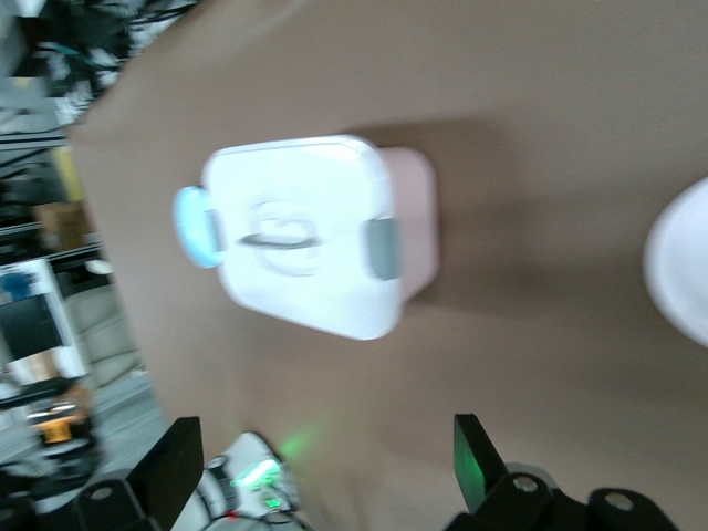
1. Which has the larger depth value, the point at (237, 335) or the point at (436, 428)? Reply in plain English.
Of the point at (237, 335) and the point at (436, 428), the one with the larger depth is the point at (237, 335).
2. What is the distance between the camera and the point at (113, 502)? Roughly is fine. Reply in plain English.
The range from the camera to the point at (113, 502) is 0.10 m.
3. Estimate depth: the point at (243, 466). Roughly is fine. Reply in plain English.
The point at (243, 466) has a depth from the camera of 1.04 m.
4. What is the distance between the camera and the point at (269, 107)? Roughly is fine. Reply in plain English.
From where the picture was taken, the point at (269, 107) is about 0.72 m away.
